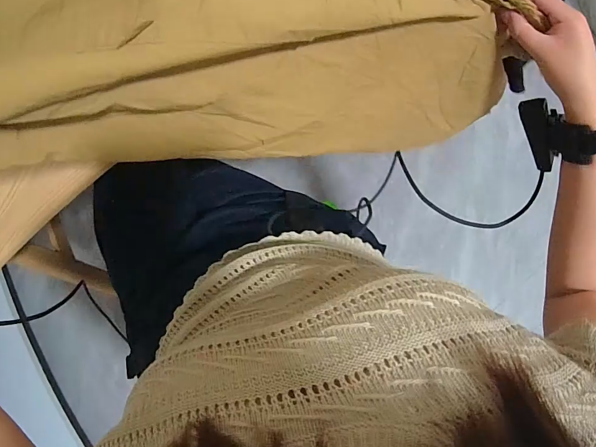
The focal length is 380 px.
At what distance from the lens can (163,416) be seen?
19.4cm

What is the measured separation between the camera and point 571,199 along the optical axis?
291 millimetres

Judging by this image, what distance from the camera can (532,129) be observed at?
1.041ft

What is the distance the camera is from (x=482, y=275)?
100.8cm

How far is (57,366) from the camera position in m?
1.045

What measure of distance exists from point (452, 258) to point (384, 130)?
0.768 meters

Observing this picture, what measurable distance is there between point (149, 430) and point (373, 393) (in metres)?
0.132

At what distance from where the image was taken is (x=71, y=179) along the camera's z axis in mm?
379

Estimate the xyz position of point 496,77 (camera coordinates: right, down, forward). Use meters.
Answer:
(0.193, -0.146, 0.319)

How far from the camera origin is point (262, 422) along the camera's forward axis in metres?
0.183

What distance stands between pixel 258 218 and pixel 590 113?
0.390 metres

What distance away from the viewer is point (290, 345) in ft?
0.722

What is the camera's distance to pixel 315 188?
1.087m

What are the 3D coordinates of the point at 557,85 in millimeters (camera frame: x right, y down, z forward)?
(217, -121, 252)

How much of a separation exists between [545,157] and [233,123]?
11.70 inches

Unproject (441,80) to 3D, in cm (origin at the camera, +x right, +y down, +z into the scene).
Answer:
(13.3, -13.6, 32.2)
